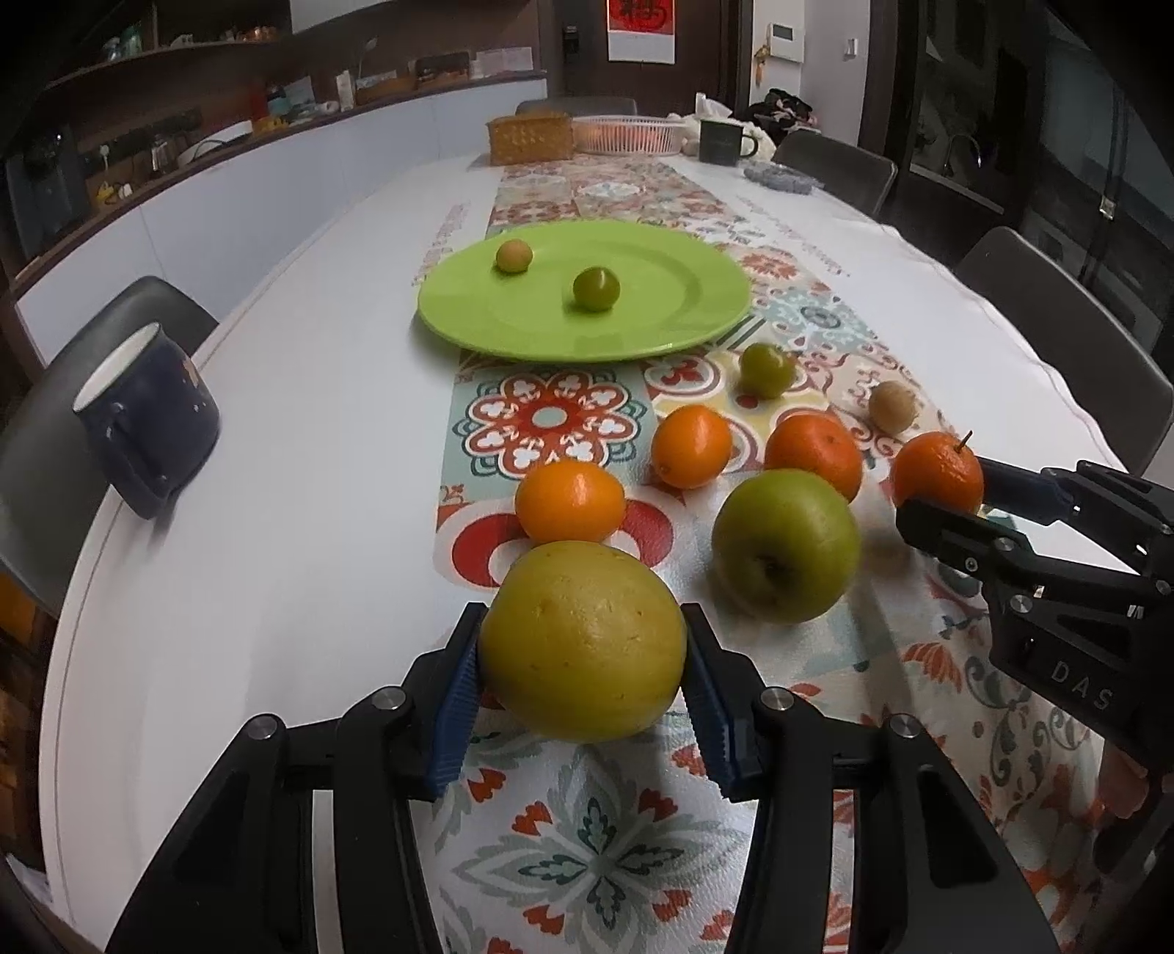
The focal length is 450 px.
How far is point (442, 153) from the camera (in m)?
1.395
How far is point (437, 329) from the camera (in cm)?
22.8
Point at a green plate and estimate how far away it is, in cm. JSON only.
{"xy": [682, 293], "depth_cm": 27.8}
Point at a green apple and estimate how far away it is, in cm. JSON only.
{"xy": [784, 531], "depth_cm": 11.8}
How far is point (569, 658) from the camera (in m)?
0.085
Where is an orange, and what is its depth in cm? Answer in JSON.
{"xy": [564, 498], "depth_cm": 14.7}
